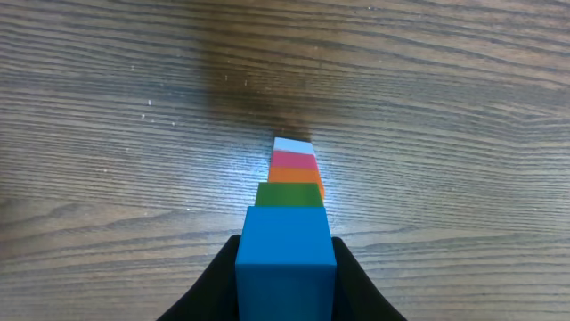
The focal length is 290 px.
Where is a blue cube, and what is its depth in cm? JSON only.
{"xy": [286, 262], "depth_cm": 7.4}
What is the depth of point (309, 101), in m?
0.192
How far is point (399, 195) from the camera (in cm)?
21.4
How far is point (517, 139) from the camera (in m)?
0.201
